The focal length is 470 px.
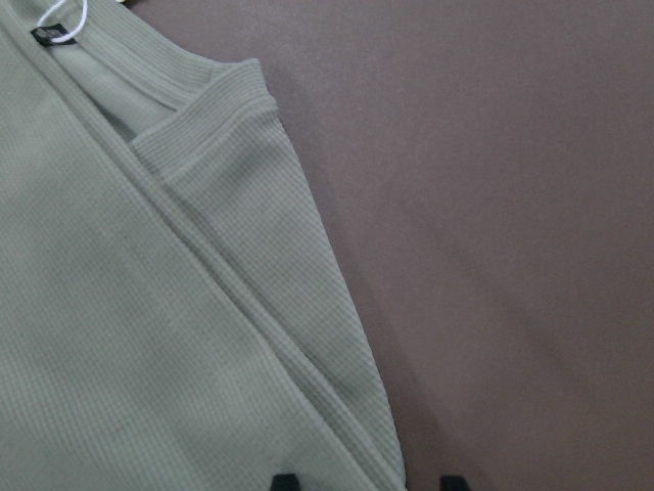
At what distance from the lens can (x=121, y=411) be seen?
0.555 feet

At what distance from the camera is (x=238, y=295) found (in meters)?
0.18

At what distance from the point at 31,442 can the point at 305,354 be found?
4.05 inches

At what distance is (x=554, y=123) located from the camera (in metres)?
0.18

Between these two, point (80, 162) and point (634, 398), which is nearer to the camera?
point (634, 398)

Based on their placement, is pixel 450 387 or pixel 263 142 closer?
pixel 450 387

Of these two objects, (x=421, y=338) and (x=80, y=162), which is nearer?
(x=421, y=338)

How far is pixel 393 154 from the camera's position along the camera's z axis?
0.600ft

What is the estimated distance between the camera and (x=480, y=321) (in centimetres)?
16.7

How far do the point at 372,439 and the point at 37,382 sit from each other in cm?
12.4

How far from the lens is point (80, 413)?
169 mm

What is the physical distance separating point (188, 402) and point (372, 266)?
81 mm

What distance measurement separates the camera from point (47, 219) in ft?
0.63

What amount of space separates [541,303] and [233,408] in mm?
113

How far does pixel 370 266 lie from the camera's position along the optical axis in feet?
0.57

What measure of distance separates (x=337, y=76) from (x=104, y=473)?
171 millimetres

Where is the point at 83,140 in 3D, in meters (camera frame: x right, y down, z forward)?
(-0.102, -0.043, 0.196)

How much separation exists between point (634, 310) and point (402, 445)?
93 mm

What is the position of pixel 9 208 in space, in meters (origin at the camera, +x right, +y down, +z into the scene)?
(-0.131, -0.015, 0.194)

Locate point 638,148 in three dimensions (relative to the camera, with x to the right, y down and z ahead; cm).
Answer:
(11.6, -3.5, 17.6)

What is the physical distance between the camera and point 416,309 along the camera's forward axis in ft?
0.56
